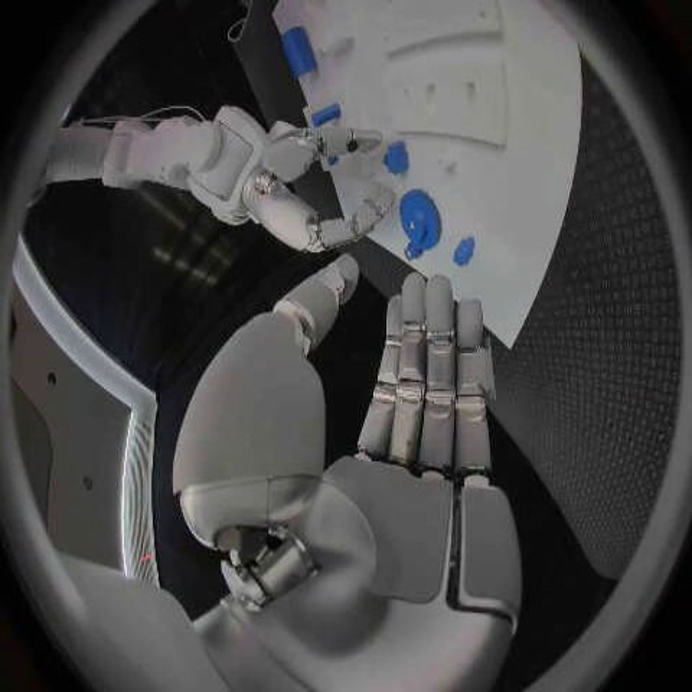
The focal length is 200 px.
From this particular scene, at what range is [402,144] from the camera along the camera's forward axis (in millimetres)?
158

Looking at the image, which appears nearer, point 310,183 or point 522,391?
point 522,391

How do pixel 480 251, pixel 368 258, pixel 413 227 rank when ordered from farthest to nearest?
1. pixel 368 258
2. pixel 413 227
3. pixel 480 251

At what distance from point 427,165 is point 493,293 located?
12.4 centimetres

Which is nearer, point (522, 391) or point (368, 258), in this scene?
point (522, 391)

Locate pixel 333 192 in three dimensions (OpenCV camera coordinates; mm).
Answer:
(-35, -269, 372)

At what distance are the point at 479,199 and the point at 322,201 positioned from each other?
428 millimetres

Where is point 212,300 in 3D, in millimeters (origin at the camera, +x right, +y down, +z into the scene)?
(-1076, -293, 1291)

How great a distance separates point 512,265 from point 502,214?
0.04 m

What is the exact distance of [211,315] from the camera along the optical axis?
1.34 m

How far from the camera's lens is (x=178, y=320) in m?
1.19

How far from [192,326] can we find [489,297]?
1826 mm

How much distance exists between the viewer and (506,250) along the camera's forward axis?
0.421ft

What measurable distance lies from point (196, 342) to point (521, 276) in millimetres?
1934

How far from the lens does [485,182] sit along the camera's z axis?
11.2 centimetres

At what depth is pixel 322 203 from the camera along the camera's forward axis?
0.47 m

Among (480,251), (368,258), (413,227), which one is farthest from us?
(368,258)

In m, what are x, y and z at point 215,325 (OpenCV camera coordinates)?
(-1.106, -0.146, 1.379)

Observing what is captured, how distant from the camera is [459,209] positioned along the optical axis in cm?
15.1

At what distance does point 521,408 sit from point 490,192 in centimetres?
22.3

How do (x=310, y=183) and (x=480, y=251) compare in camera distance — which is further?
(x=310, y=183)

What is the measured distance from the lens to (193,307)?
1.23 metres

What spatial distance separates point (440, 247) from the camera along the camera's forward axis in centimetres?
20.3
